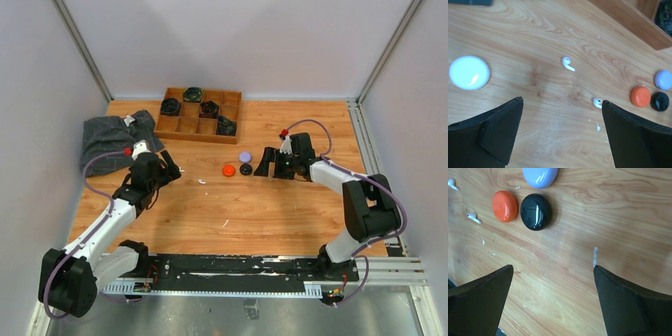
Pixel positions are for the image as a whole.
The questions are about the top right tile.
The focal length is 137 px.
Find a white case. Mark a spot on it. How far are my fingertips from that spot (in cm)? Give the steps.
Where the fingertips would meet: pixel (561, 102), depth ≈ 14.9 cm
White case: pixel (469, 72), depth ≈ 19.0 cm
Ahead = object depth - fingertip depth = 19.0 - 14.9 = 4.1 cm
Right of the fingertips ≈ -13.0 cm
Down from the fingertips ≈ -3.6 cm
Distance = sqrt(ahead^2 + right^2 + down^2) = sqrt(4.1^2 + (-13.0)^2 + (-3.6)^2) = 14.1 cm
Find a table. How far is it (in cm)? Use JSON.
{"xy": [535, 35], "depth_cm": 24.3}
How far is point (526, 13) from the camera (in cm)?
23.8
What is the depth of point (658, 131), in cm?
6.7
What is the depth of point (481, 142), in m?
0.076
